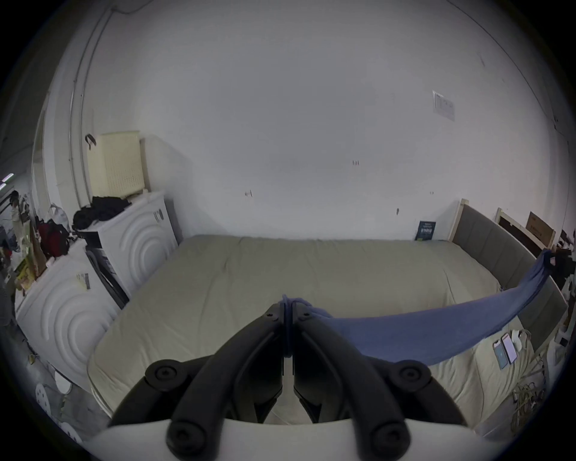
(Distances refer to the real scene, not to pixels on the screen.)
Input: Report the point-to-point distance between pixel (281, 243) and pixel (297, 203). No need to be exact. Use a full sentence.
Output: Between pixel (281, 243) and pixel (297, 203), the distance is 26 centimetres.
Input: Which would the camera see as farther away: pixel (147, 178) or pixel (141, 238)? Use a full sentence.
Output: Of pixel (147, 178) and pixel (141, 238), the more distant from the viewpoint is pixel (147, 178).
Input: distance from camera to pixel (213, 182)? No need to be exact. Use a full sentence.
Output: The distance between the lens and pixel (213, 182) is 102 centimetres.
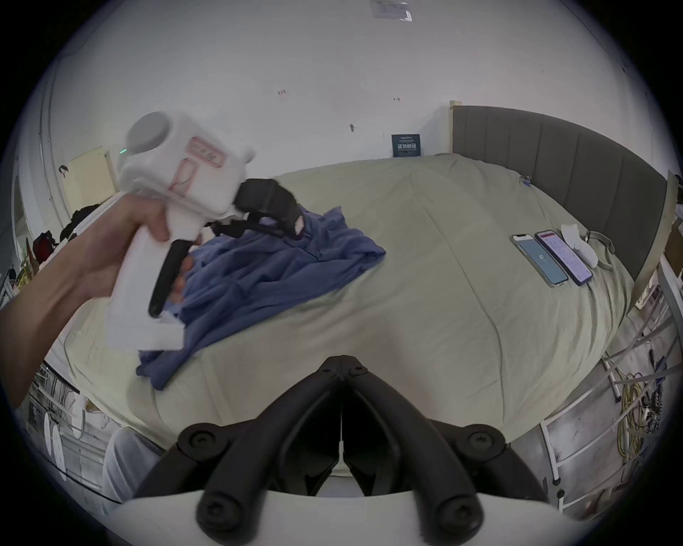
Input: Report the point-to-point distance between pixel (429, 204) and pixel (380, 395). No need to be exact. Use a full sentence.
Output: Between pixel (429, 204) and pixel (380, 395), the distance is 48 centimetres.
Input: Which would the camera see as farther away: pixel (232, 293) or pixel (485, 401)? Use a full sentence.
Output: Of pixel (232, 293) and pixel (485, 401), the more distant from the viewpoint is pixel (232, 293).
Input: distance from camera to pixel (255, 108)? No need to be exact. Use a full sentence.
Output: The distance between the lens and pixel (255, 108) is 80 centimetres.
